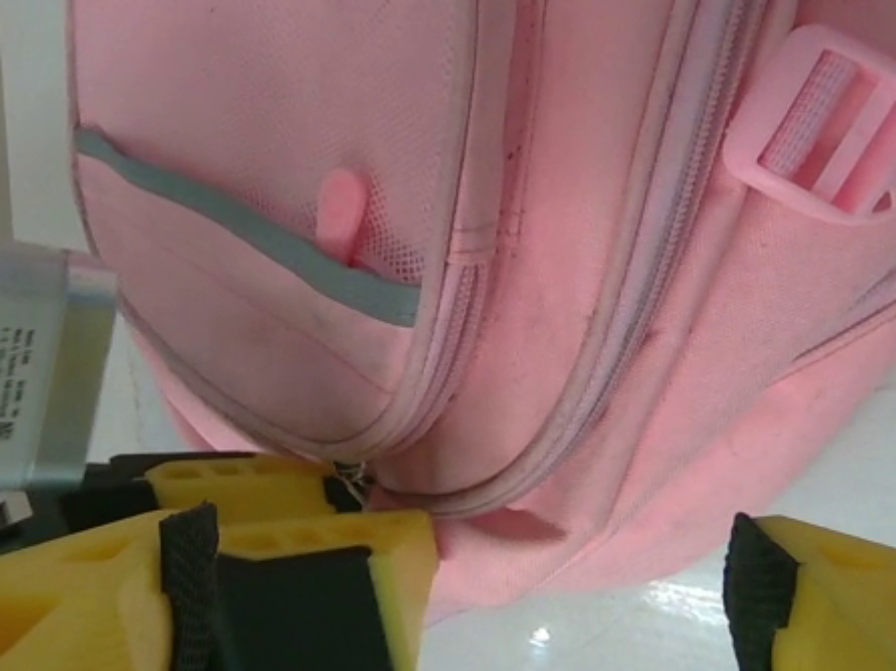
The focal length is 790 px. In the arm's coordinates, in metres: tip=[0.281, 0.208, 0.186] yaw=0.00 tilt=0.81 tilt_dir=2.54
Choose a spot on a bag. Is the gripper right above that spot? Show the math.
Bag: pixel (531, 169)
Going straight down, the gripper lands at: (830, 386)
Gap right in the picture ≈ -0.047 m
Gap up in the picture ≈ 0.052 m
Picture right, in the arm's axes = (cos(yaw), sin(yaw)) = (cos(0.00), sin(0.00)) = (1.000, 0.000)
Picture up, in the arm's axes = (-sin(yaw), cos(yaw)) = (0.000, 1.000)
Move = gap right * picture right + gap up * picture up = -0.047 * (1.000, 0.000) + 0.052 * (0.000, 1.000) = (-0.047, 0.052) m
New position = tip + move = (0.281, 0.208) + (-0.047, 0.052) = (0.234, 0.260) m
Length of the move = sqrt((-0.047)^2 + 0.052^2) = 0.070 m
Lined up (within 0.02 m)? 0.070 >= 0.02, so no
